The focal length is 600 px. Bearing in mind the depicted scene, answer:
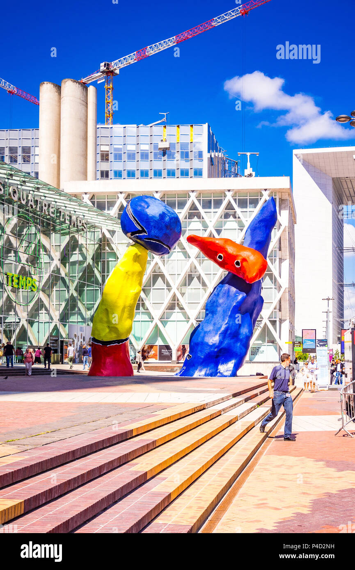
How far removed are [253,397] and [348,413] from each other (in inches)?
196

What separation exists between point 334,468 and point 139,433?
2839 millimetres

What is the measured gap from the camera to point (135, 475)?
652cm

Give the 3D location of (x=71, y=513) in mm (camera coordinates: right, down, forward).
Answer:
(-877, 1884, 4914)

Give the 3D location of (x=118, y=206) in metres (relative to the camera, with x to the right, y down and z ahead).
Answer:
(-5.37, -7.19, 54.50)

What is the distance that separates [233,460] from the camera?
8.88m

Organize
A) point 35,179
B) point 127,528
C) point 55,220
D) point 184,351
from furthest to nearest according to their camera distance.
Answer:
point 184,351 > point 55,220 > point 35,179 > point 127,528

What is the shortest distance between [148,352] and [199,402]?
40194 millimetres

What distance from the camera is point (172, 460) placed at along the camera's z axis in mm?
7902

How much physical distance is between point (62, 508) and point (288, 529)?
85.9 inches

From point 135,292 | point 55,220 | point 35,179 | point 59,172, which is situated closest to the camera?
point 135,292

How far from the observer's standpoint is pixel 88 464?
627 cm

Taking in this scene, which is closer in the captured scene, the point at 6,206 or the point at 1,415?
the point at 1,415

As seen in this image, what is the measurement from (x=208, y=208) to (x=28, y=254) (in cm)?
2198

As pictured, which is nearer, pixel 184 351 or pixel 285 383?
pixel 285 383

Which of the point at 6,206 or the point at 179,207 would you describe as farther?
the point at 179,207

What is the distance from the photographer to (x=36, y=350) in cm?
3838

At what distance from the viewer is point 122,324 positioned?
24.5m

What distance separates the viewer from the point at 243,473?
336 inches

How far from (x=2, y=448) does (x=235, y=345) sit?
2172 centimetres

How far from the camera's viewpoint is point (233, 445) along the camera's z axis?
10.4m

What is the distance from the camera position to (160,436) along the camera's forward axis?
871cm

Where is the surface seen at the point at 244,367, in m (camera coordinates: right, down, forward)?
(4.66, 5.73, 41.50)
